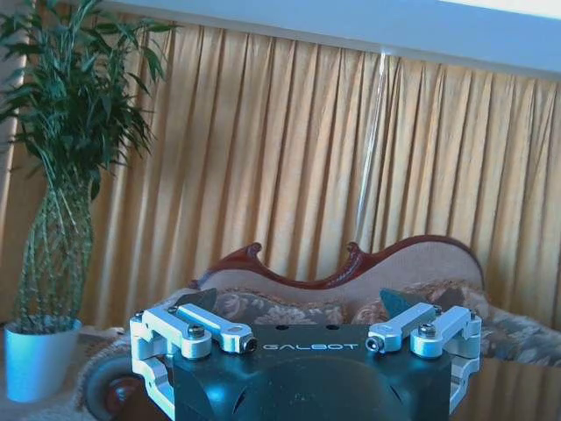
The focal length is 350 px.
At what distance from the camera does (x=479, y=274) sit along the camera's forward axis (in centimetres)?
201.4

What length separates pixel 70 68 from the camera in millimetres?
1687

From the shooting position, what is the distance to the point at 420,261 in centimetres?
196.8

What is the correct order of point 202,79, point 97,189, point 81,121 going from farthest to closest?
point 202,79
point 97,189
point 81,121

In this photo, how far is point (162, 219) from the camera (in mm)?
2506

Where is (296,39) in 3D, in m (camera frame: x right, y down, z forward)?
(0.108, -1.277, 2.496)

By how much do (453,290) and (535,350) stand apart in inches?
18.43

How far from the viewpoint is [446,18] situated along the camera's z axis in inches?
75.10

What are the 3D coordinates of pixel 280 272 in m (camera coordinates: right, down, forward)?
(-0.006, 0.412, 2.487)

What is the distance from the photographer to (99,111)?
5.749ft

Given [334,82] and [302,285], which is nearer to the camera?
[302,285]

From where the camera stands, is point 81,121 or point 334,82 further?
point 334,82

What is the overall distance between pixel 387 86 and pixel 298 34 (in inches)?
29.53

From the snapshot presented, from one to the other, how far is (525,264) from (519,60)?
147.8cm

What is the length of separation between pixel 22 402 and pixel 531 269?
3.369 m

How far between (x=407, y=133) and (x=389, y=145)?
165mm

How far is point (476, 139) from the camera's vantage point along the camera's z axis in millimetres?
2613

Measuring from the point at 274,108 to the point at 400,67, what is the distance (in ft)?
3.267

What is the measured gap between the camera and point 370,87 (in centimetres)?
254.2

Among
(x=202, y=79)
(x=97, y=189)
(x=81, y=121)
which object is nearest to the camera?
(x=81, y=121)

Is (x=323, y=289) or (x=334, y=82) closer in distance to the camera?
(x=323, y=289)

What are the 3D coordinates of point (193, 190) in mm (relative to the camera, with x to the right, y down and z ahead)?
(-644, -176, 2516)

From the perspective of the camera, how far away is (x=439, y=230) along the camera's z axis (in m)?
2.575
